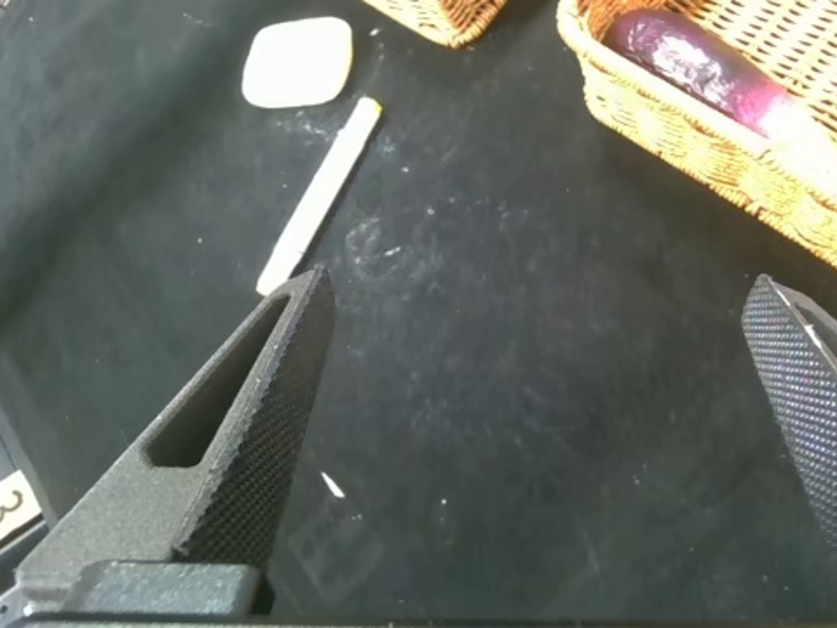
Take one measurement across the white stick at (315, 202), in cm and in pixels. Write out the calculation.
Real size ≈ 15.7 cm
Endpoints: (264, 294), (374, 99)
Size in the image = √((374 - 264)² + (294 - 99)²) = 224 px
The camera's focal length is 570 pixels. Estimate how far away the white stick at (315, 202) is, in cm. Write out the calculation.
Distance = focal length · real size / size in the image = 570 · 15.7 / 224 = 40.0 cm
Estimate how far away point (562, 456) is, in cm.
29.8
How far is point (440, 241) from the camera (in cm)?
35.8
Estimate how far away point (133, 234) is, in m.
0.463
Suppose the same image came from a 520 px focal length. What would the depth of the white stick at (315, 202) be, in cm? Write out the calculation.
Distance = focal length · real size / size in the image = 520 · 15.7 / 224 = 36.4 cm
